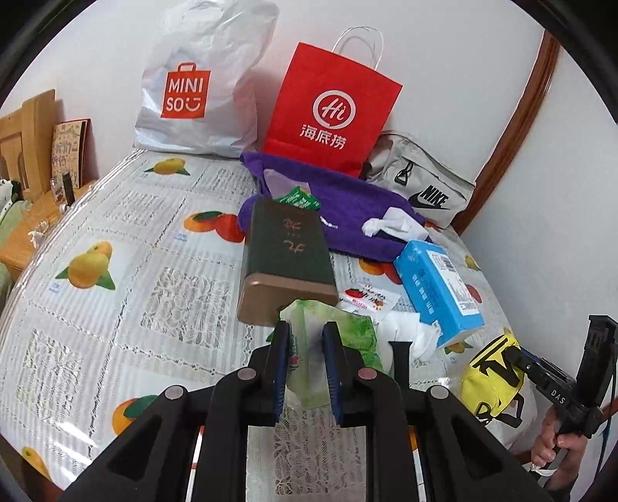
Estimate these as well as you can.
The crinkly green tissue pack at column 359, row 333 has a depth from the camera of 14.2 cm.
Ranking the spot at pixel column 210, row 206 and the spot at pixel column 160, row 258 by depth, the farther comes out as the spot at pixel column 210, row 206.
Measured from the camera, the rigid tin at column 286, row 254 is 20.2 cm away.
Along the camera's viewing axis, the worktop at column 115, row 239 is 20.7 cm out.
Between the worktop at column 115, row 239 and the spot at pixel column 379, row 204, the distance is 49.0 cm.
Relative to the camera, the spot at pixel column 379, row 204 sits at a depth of 49.5 cm.
